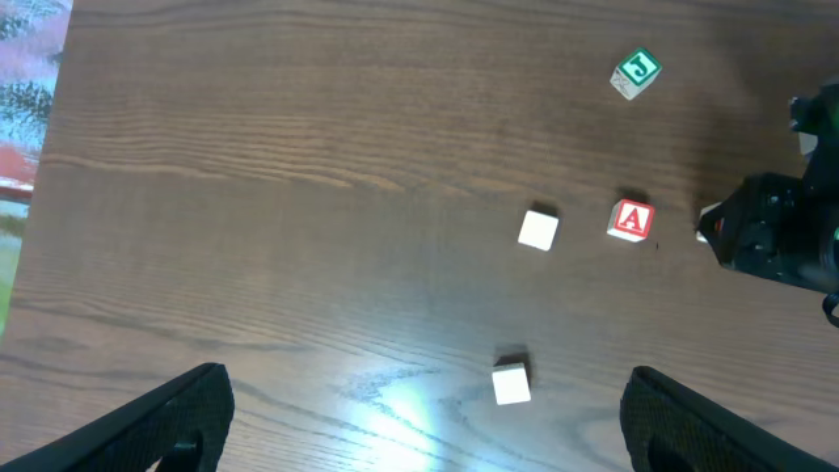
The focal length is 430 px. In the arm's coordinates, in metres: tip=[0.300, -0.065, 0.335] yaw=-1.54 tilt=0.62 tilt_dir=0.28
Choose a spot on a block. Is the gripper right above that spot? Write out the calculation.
Block: pixel (631, 220)
Where the gripper would land: (478, 317)
Gap right in the image ≈ 0.141 m
Gap up in the image ≈ 0.090 m
Image right, in the arm's axes = (cos(yaw), sin(yaw)) = (cos(-1.54), sin(-1.54)) = (0.031, -1.000)
Image up, in the arm's axes = (-sin(yaw), cos(yaw)) = (1.000, 0.031)
Move = gap right × image right + gap up × image up = 0.141 × (0.031, -1.000) + 0.090 × (1.000, 0.031) = (0.094, -0.138) m
New position = tip + move = (0.300, -0.065) + (0.094, -0.138) = (0.394, -0.203) m
Distance to move = √(0.094² + (-0.138)²) = 0.167 m
Lined up (within 0.02 m)? 0.167 ≥ 0.02, so no
